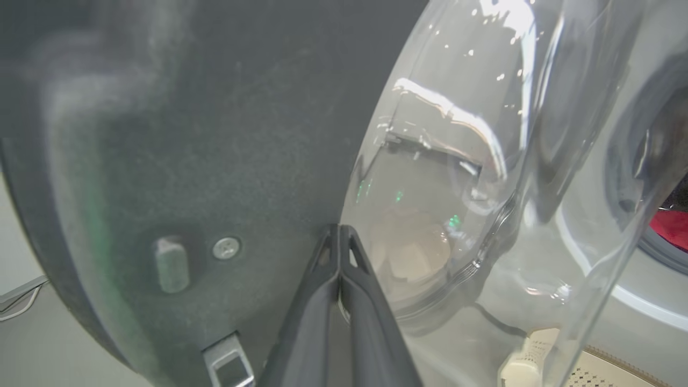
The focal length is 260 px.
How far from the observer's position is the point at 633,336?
1.189ft

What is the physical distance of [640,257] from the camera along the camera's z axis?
338 mm

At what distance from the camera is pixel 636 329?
0.36m

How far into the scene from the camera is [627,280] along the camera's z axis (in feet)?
1.15
